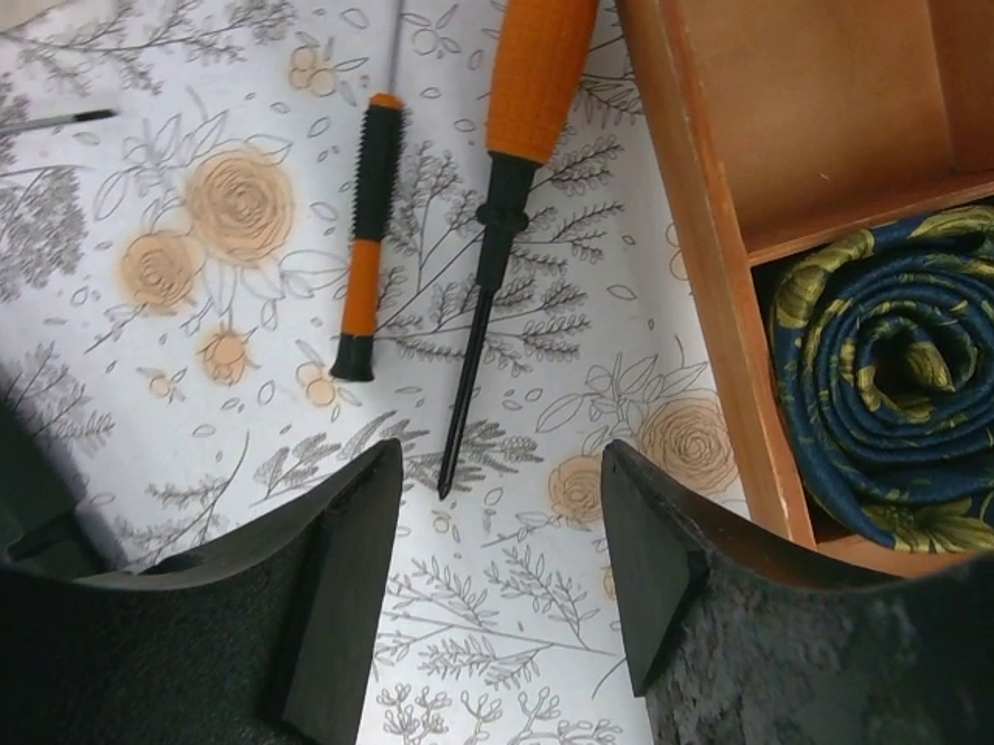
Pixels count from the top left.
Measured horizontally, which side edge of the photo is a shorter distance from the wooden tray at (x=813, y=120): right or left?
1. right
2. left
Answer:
1
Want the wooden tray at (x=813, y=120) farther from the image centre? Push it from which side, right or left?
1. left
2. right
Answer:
1
